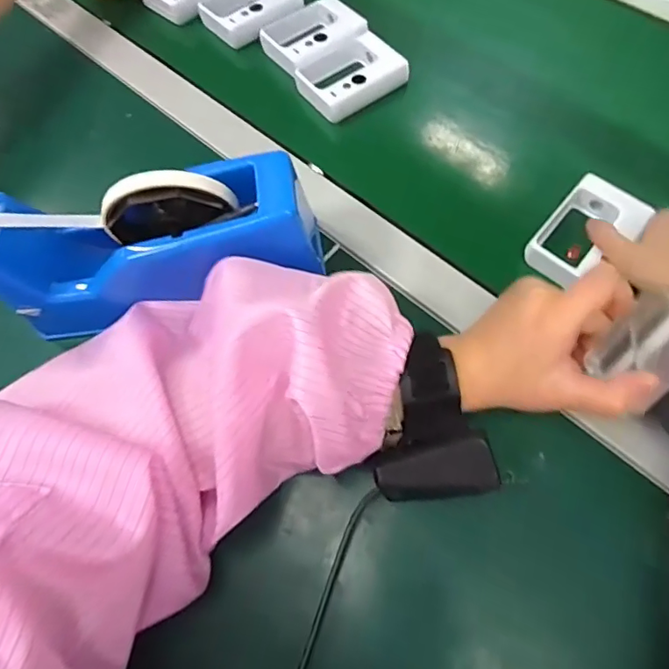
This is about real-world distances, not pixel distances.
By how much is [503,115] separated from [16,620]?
114.8 centimetres

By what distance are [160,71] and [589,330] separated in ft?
1.54

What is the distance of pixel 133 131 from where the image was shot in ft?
1.57

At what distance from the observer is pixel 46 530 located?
0.24 metres

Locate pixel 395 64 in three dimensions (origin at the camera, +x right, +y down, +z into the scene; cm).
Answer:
(6.1, -26.3, 45.0)

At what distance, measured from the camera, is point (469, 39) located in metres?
1.02

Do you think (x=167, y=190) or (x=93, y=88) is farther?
(x=93, y=88)

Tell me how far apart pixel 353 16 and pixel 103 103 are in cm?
26.6

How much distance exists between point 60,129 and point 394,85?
0.32 m

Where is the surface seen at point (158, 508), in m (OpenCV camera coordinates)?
(-0.080, 0.078, 0.271)

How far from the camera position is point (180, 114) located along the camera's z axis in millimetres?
485

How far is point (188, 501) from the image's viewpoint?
29.4 centimetres

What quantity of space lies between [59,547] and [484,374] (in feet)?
0.70

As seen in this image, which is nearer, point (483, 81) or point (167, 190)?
point (167, 190)

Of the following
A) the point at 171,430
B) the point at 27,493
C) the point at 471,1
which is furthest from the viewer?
the point at 471,1

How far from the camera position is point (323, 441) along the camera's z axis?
27.6cm

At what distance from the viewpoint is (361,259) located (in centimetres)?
40.8

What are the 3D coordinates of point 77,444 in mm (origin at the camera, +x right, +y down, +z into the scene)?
(-126, 51, 288)

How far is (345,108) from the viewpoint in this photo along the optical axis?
17.83 inches

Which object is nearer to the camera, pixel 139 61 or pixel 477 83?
pixel 139 61

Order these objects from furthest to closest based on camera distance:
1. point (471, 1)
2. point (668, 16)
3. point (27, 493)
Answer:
point (471, 1)
point (668, 16)
point (27, 493)

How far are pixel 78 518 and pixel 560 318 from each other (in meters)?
0.24

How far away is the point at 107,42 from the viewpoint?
516 mm
